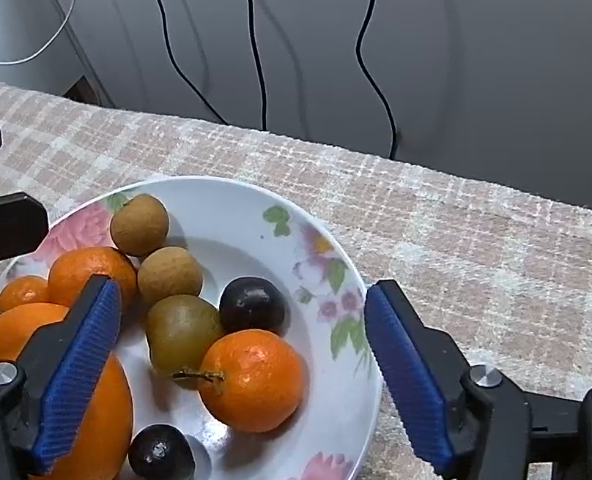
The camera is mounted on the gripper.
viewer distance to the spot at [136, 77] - 55.0 cm
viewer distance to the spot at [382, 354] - 10.7 cm
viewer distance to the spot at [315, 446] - 14.0 cm
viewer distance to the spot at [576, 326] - 16.8 cm
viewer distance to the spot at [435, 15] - 32.1 cm
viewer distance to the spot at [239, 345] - 15.1 cm
